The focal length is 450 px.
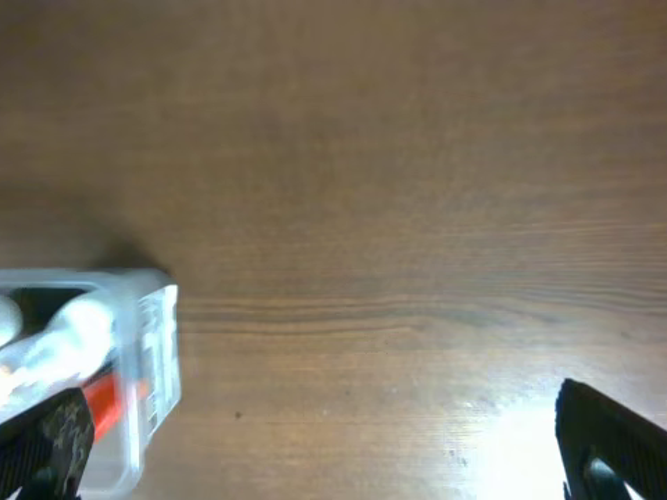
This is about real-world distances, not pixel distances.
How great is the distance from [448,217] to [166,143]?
216 mm

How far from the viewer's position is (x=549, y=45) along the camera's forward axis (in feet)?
1.034

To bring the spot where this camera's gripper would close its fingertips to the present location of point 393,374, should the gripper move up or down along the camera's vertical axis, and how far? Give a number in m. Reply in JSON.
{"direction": "down", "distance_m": 0.059}

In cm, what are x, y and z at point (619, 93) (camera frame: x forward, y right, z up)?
(31.7, 19.4, 10.7)

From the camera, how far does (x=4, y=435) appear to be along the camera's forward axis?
69 mm

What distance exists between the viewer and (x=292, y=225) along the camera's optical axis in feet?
1.096

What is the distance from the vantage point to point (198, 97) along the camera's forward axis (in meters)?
0.328

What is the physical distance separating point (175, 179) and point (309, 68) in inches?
5.05

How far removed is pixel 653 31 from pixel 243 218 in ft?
1.009

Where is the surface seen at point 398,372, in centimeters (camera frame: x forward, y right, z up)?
(34.1, 4.8, -9.2)

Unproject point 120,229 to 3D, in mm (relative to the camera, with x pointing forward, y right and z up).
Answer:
(340, -166, 16)

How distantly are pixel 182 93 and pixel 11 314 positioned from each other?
0.198m

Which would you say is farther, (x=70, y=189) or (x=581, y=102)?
(x=70, y=189)

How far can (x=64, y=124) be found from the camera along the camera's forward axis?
0.334m

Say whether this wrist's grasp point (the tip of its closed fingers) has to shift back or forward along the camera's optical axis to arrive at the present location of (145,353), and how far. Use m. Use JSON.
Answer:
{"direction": "forward", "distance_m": 0.178}

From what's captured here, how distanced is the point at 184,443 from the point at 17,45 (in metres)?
0.338

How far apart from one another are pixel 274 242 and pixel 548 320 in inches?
8.12

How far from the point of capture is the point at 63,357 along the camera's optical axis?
223 millimetres

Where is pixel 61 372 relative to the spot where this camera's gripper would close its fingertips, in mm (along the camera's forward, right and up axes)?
(127, -133, -28)

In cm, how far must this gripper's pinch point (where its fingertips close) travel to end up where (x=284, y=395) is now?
26.6

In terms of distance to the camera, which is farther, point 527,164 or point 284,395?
point 284,395

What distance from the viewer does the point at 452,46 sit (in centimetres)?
31.8

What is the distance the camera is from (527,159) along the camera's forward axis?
12.73 inches

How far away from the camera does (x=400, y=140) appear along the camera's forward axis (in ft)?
1.067
